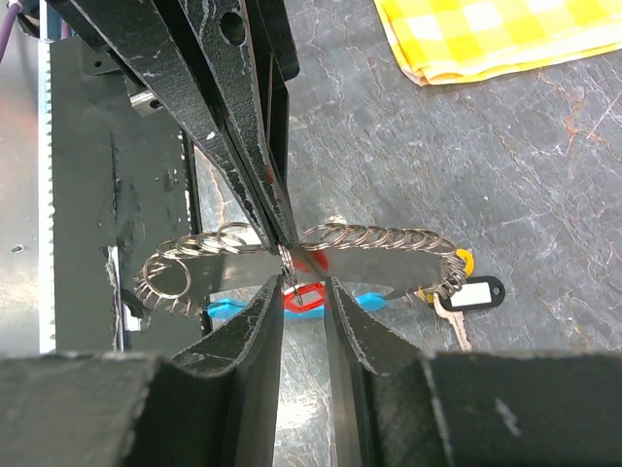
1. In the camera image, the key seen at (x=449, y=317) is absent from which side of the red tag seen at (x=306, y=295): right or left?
left
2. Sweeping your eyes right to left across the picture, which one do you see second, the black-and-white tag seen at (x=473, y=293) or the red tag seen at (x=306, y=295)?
the red tag
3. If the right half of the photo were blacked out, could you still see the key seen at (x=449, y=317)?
no
